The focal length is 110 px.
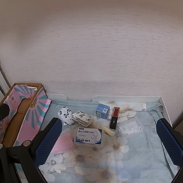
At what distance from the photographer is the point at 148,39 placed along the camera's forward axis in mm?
262

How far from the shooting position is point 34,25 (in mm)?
281

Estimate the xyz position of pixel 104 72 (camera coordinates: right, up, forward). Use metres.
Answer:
(0.044, 0.064, 0.367)

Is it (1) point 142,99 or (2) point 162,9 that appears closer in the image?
(2) point 162,9

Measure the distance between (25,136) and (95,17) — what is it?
0.383m

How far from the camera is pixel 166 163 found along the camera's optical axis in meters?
0.218

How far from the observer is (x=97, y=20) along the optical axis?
25.8 cm

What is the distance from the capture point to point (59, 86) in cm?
43.9

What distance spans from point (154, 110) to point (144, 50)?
211 mm

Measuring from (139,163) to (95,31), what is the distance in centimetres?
38.0

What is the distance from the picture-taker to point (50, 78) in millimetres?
422

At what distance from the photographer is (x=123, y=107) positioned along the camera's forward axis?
0.382m

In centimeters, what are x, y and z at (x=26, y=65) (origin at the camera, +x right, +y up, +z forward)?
(-26.7, 9.7, 39.6)

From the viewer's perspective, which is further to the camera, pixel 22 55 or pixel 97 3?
pixel 22 55

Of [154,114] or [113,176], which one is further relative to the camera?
[154,114]

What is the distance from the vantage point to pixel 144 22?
0.232m

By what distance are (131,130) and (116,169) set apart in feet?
0.420
